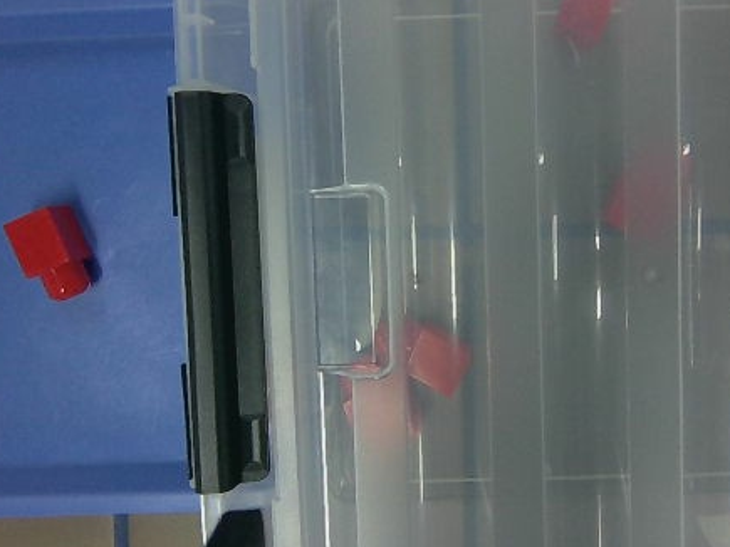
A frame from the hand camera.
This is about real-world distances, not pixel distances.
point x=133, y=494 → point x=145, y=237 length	17 cm
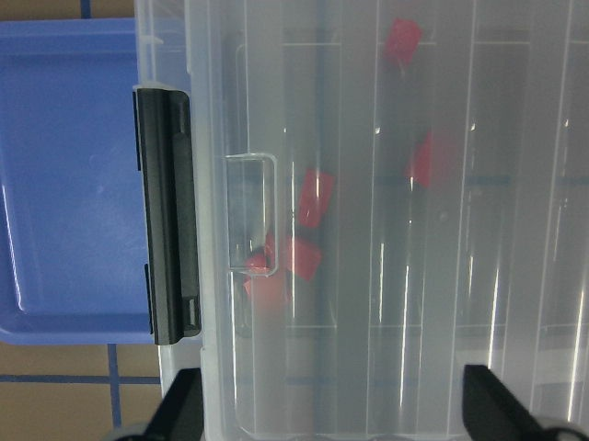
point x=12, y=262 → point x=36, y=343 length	9 cm
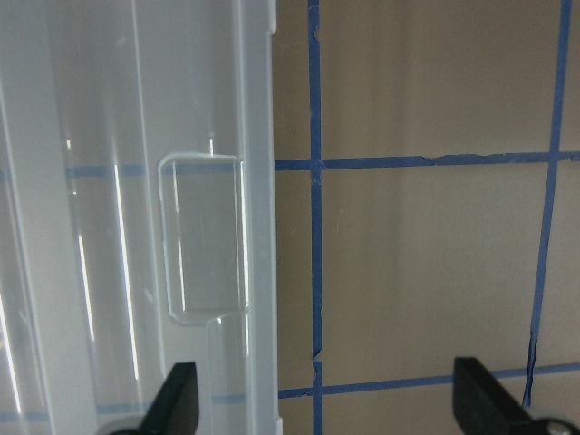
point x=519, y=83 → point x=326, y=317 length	29 cm
